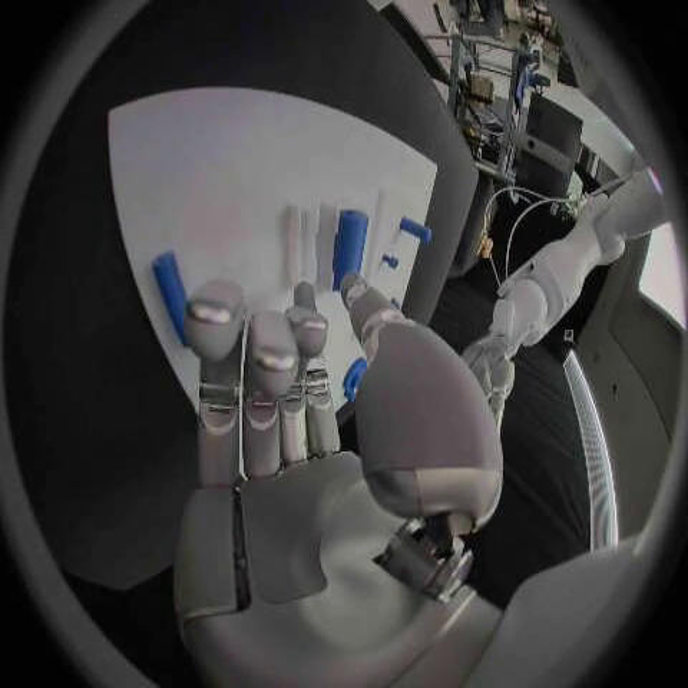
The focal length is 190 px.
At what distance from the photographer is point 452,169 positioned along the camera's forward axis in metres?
0.291

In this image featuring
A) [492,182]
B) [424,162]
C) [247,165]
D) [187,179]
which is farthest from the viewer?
[492,182]

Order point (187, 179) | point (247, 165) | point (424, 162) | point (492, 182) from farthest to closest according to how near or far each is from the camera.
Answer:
point (492, 182) > point (424, 162) > point (247, 165) > point (187, 179)

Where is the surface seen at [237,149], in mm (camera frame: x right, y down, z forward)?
(-60, -92, 82)

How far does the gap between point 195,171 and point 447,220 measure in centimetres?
49.9

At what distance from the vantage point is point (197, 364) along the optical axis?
0.130 m

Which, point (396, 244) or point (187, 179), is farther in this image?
point (396, 244)

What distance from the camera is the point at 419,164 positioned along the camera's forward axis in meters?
0.207

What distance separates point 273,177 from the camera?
0.350 feet

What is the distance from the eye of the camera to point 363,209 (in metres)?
0.179

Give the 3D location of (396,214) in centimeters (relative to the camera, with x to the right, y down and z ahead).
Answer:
(7.4, -13.4, 22.1)

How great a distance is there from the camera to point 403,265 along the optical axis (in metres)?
0.308

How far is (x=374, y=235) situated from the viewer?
211 millimetres

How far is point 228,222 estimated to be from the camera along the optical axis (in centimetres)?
10.2

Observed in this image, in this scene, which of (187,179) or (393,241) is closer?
(187,179)

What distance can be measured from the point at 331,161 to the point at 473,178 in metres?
0.580

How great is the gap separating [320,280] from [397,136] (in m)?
0.162

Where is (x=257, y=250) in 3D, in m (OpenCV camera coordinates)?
(-0.059, -0.054, 0.126)

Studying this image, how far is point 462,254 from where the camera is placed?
116.5 centimetres

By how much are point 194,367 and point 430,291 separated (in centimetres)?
60.0

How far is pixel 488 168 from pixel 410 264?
1.025 metres

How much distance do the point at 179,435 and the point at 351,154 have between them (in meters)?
0.261

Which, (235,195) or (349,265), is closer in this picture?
(235,195)
